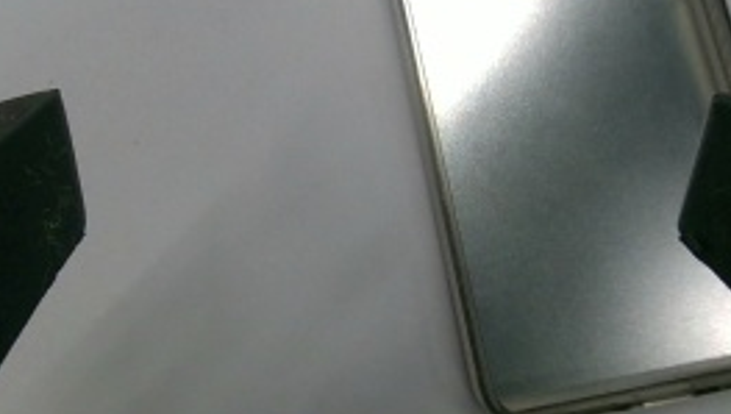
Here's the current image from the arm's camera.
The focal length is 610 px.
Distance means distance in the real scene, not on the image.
What's the distance between the point at (232, 323) and the point at (309, 23)? A rough figure will do. 8 cm
Less than 6 cm from the camera: is that where the point at (649, 376) is? Answer yes or no. no
Camera distance of the point at (162, 176)? A rough figure will do. 14 cm
Tell me the distance from the viewpoint to the point at (201, 265). A rough figure will do. 14 cm
